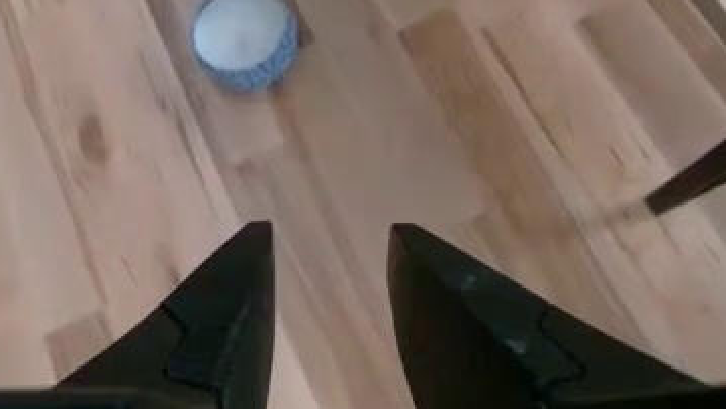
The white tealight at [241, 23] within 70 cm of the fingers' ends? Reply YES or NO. YES
